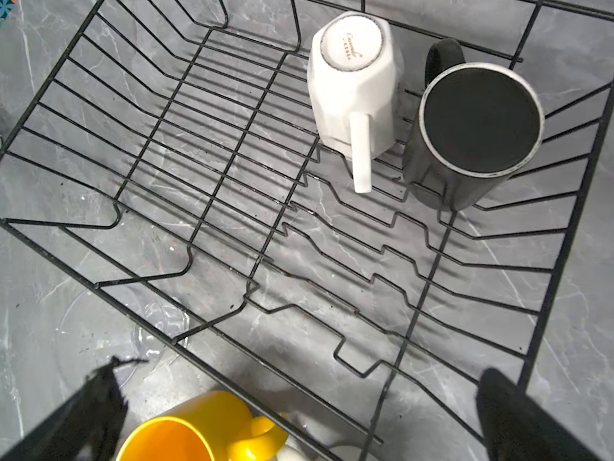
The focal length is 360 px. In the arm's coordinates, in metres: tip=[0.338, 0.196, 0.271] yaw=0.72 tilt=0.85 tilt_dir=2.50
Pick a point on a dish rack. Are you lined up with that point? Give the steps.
Dish rack: at (319, 261)
Going straight down, the gripper lands at: (356, 341)
Gap right in the image ≈ -0.031 m
Gap up in the image ≈ 0.070 m
Image right, in the arm's axes = (cos(yaw), sin(yaw)) = (cos(0.72), sin(0.72)) = (0.752, 0.659)
Image up, in the arm's axes = (-sin(yaw), cos(yaw)) = (-0.659, 0.752)
Move = gap right × image right + gap up × image up = -0.031 × (0.752, 0.659) + 0.070 × (-0.659, 0.752) = (-0.069, 0.032) m
Target = tip + move = (0.338, 0.196) + (-0.069, 0.032) = (0.269, 0.228) m
Distance to move = √((-0.069)² + 0.032²) = 0.076 m
Lined up (within 0.02 m)? 0.076 ≥ 0.02, so no
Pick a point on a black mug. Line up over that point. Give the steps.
Black mug: at (479, 124)
Going straight down, the gripper lands at: (356, 341)
Gap right in the image ≈ 0.098 m
Gap up in the image ≈ 0.131 m
Image right, in the arm's axes = (cos(yaw), sin(yaw)) = (cos(0.72), sin(0.72)) = (0.752, 0.659)
Image up, in the arm's axes = (-sin(yaw), cos(yaw)) = (-0.659, 0.752)
Move = gap right × image right + gap up × image up = 0.098 × (0.752, 0.659) + 0.131 × (-0.659, 0.752) = (-0.013, 0.163) m
Target = tip + move = (0.338, 0.196) + (-0.013, 0.163) = (0.325, 0.359) m
Distance to move = √((-0.013)² + 0.163²) = 0.164 m
Lined up before moving (within 0.02 m)? 0.164 ≥ 0.02, so no
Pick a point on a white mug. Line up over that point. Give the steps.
White mug: at (354, 67)
Going straight down, the gripper lands at: (356, 341)
Gap right in the image ≈ 0.020 m
Gap up in the image ≈ 0.174 m
Image right, in the arm's axes = (cos(yaw), sin(yaw)) = (cos(0.72), sin(0.72)) = (0.752, 0.659)
Image up, in the arm's axes = (-sin(yaw), cos(yaw)) = (-0.659, 0.752)
Move = gap right × image right + gap up × image up = 0.020 × (0.752, 0.659) + 0.174 × (-0.659, 0.752) = (-0.100, 0.144) m
Target = tip + move = (0.338, 0.196) + (-0.100, 0.144) = (0.238, 0.340) m
Distance to move = √((-0.100)² + 0.144²) = 0.175 m
Lined up before moving (within 0.02 m)? 0.175 ≥ 0.02, so no
